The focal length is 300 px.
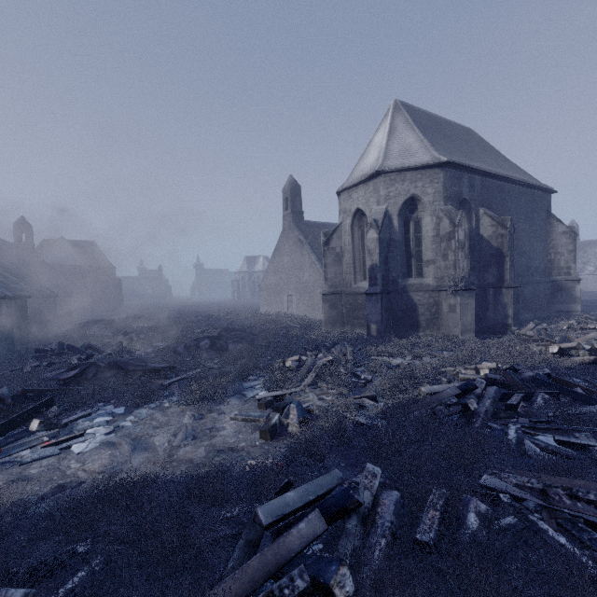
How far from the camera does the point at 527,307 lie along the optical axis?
1614cm

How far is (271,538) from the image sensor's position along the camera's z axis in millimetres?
3061

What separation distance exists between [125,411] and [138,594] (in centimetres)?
516

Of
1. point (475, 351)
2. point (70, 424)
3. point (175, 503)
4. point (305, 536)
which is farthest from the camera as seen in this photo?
point (475, 351)

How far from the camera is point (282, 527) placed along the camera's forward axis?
3090 millimetres

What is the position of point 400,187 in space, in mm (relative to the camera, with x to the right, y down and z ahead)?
(4462, -4829, 13039)

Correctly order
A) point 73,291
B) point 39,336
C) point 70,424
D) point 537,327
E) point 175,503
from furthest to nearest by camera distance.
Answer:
point 73,291, point 39,336, point 537,327, point 70,424, point 175,503

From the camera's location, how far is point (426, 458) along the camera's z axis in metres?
3.94

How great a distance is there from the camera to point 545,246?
17312 millimetres

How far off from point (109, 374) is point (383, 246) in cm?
1098

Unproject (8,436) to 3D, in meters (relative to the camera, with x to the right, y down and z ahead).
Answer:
(-5.36, 2.55, 5.53)

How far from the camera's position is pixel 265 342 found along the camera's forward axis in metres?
12.8

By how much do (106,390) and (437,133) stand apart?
58.1 feet

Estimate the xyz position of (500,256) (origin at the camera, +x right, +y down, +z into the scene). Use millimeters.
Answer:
(9081, -1866, 13422)

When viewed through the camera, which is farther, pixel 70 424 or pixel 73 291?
pixel 73 291

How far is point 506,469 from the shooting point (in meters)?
3.85

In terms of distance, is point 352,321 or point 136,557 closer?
point 136,557

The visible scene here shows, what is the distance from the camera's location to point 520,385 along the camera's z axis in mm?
6246

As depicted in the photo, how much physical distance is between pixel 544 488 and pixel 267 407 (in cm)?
472

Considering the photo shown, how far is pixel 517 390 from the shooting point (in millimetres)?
6270

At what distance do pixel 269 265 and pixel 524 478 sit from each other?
1147 inches

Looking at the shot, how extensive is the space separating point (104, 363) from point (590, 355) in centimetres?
1371
